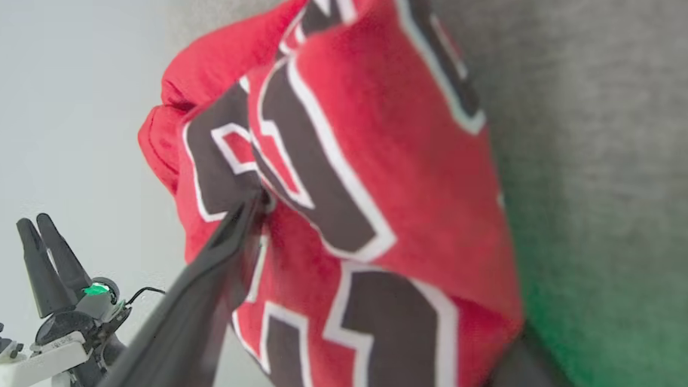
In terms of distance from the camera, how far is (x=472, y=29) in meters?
0.064

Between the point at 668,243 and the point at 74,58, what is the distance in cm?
94.8

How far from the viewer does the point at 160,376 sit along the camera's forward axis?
5.9 centimetres

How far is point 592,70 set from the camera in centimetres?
4.9

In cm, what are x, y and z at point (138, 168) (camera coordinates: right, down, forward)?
(-44.7, -5.5, 78.7)

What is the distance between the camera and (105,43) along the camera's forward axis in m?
0.752

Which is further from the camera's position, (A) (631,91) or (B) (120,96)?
(B) (120,96)

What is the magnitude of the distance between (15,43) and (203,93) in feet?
2.766

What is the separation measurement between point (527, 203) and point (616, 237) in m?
0.015

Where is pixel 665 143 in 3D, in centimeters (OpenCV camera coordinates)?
(4.0, -0.6, 4.6)

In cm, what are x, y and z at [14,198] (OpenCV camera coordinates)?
(-64.1, 1.0, 68.7)

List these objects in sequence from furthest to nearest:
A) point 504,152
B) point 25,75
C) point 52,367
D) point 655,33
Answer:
point 25,75 → point 52,367 → point 504,152 → point 655,33

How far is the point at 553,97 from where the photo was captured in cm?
5.5

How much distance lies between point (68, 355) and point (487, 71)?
0.357 metres

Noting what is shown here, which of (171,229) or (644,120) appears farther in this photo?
(171,229)

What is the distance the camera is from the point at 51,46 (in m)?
0.705

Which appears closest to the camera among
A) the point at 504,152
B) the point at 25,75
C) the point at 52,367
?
the point at 504,152

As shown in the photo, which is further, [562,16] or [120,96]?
[120,96]

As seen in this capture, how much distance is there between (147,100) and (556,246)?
89.3 centimetres

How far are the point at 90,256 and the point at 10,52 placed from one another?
43.3 centimetres

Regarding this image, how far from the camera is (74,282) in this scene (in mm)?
316

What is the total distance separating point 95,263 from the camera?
29.76 inches

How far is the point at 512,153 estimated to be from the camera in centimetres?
6.7
